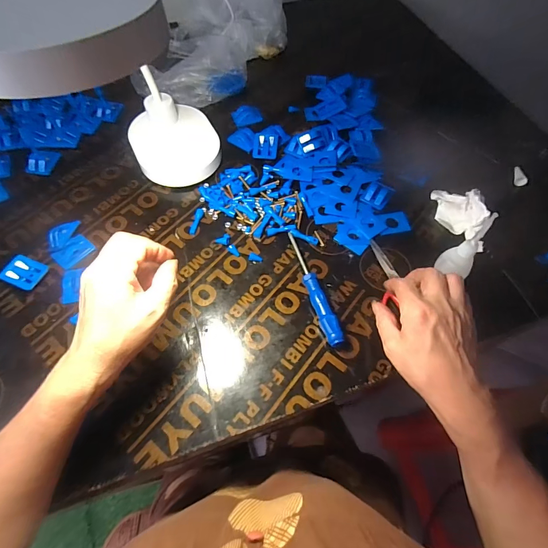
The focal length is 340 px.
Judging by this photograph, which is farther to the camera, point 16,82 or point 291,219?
point 291,219

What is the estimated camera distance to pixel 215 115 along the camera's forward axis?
0.573 metres

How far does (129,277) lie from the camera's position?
0.915 ft

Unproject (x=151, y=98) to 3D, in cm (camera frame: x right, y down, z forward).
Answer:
(-17.5, -25.0, 48.8)

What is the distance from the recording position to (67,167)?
0.503m

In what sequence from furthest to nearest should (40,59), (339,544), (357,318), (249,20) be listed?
1. (249,20)
2. (357,318)
3. (339,544)
4. (40,59)

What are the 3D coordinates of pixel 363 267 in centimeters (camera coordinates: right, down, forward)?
(11.0, -0.8, 42.1)

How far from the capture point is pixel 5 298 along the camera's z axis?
39.9 cm

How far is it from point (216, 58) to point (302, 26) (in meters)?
0.258

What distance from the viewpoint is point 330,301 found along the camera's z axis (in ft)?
1.307

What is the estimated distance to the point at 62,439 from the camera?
0.265 metres

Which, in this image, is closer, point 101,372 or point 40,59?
point 40,59

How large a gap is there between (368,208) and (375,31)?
1.498ft

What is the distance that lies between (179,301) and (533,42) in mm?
2034

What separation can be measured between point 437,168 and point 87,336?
0.489 meters

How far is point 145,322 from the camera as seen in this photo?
280 millimetres

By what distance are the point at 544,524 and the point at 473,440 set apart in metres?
0.083

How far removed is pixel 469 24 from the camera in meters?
1.682

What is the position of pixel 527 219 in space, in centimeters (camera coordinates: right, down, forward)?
(33.5, -7.2, 45.3)

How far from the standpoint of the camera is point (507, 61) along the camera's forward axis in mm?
1626

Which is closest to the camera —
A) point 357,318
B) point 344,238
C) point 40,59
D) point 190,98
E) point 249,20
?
point 40,59

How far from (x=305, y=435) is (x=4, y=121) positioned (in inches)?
26.29

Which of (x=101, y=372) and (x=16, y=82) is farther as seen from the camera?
(x=101, y=372)
